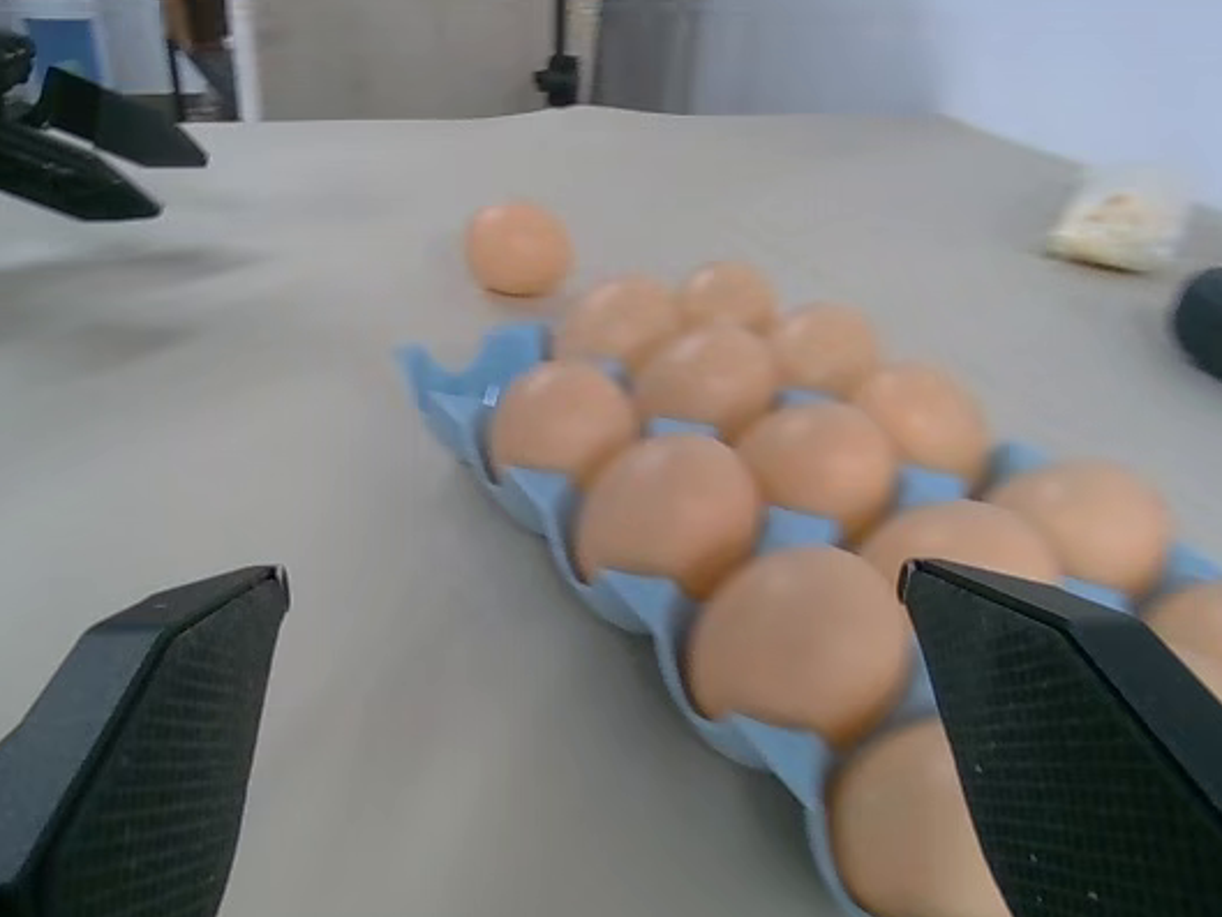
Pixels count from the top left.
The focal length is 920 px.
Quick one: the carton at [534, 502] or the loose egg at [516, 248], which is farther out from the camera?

The loose egg.

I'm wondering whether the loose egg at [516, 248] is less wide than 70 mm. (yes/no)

Yes.

